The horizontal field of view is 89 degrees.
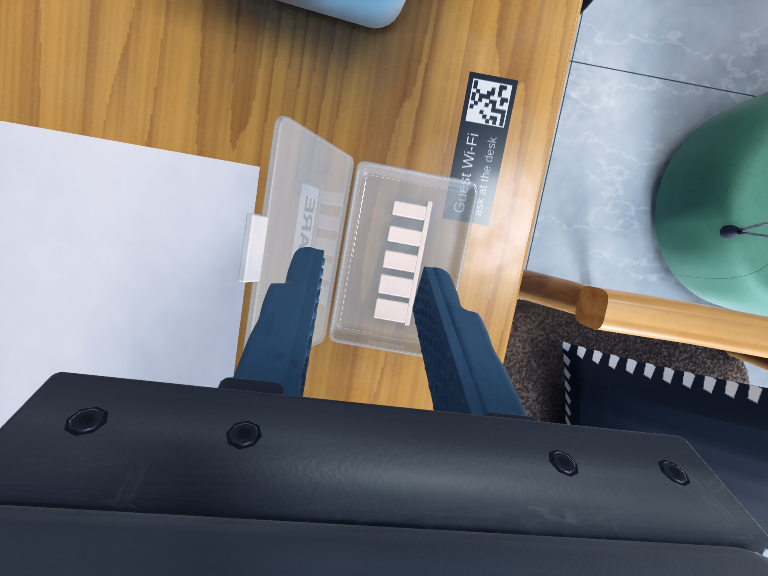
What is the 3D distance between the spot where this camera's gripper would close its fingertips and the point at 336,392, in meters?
0.168

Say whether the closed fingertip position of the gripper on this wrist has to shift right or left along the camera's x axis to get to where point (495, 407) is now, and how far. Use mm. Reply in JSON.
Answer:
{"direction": "right", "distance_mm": 31}

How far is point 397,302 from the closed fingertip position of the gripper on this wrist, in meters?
0.129

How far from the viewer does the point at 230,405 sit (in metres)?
0.060

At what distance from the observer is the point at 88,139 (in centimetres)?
26.9

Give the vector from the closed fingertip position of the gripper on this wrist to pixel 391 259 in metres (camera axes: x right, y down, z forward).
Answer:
(0.011, -0.017, 0.123)

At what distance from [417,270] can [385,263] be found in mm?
23

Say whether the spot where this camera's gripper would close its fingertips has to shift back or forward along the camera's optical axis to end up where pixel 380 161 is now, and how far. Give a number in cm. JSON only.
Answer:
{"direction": "forward", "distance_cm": 12.1}

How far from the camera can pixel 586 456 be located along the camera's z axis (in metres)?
0.066

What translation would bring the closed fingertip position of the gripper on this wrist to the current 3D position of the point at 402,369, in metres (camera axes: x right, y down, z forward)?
(0.019, 0.064, 0.142)

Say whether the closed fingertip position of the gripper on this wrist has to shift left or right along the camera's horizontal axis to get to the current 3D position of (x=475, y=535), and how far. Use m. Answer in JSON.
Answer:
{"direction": "right", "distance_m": 0.017}

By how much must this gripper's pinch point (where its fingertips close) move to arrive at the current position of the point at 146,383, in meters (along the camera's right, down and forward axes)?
(-0.031, 0.018, -0.092)

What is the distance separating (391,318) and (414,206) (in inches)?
3.18

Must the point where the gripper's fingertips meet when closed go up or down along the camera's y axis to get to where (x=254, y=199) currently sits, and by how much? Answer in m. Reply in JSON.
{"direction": "up", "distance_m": 0.059}

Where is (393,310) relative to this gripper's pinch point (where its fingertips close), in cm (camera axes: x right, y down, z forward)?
(1.2, 1.9, 12.8)

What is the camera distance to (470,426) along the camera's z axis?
0.218 feet

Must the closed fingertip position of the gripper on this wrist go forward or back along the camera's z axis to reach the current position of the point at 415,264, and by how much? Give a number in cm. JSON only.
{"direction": "forward", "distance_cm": 12.4}

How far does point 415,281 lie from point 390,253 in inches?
1.05

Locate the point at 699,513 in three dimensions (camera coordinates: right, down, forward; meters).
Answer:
(0.049, 0.035, 0.060)

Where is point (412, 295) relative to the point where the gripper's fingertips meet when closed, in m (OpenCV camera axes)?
(0.026, 0.008, 0.127)
